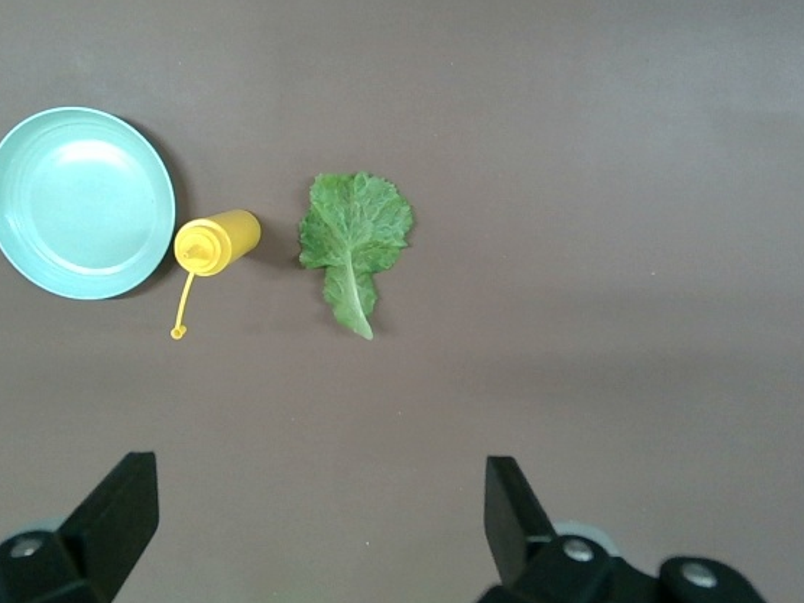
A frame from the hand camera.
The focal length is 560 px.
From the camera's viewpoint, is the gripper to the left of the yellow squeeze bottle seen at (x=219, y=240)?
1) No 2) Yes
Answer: 1) No
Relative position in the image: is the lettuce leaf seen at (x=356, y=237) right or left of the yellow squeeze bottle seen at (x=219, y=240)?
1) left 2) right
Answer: 2) right
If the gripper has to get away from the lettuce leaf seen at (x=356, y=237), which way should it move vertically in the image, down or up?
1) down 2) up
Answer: 1) down
